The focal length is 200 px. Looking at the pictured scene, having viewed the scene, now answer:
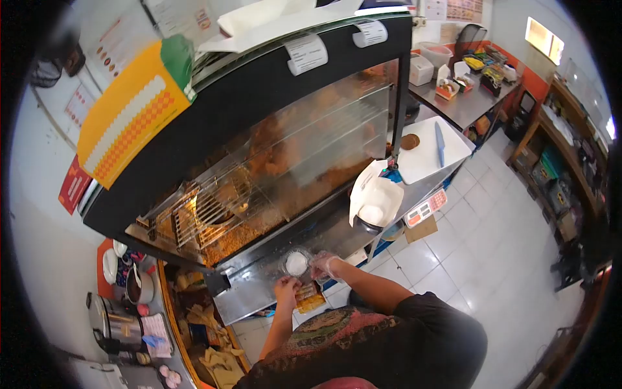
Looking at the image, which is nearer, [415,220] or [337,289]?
[415,220]

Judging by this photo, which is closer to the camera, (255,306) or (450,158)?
(255,306)

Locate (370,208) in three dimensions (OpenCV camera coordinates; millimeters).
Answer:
(204, 73, 737)

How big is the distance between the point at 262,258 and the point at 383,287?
50.2 centimetres

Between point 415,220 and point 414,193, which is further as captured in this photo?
point 415,220

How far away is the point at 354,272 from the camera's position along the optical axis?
53.7 centimetres

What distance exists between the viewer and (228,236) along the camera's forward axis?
0.694 m

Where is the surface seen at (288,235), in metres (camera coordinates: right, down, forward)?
(-0.110, 0.185, 0.783)

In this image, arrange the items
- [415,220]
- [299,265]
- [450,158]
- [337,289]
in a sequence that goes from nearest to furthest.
1. [299,265]
2. [450,158]
3. [415,220]
4. [337,289]

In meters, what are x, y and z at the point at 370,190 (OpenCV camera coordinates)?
(0.224, 0.006, 0.813)

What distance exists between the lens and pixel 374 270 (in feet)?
4.567

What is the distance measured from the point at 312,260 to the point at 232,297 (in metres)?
0.409

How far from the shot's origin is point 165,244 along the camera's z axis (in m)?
0.494

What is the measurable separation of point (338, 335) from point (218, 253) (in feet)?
1.923

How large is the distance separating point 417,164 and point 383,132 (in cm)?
25.7

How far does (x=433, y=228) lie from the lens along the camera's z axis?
1189 mm

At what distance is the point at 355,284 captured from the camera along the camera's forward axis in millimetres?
522

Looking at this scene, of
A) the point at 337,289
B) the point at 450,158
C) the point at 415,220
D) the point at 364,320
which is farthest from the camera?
the point at 337,289

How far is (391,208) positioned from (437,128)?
54.4 cm

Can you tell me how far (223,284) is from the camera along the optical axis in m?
0.725

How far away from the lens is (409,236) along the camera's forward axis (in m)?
1.208

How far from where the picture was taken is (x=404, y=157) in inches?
32.82

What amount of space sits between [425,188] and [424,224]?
0.569m
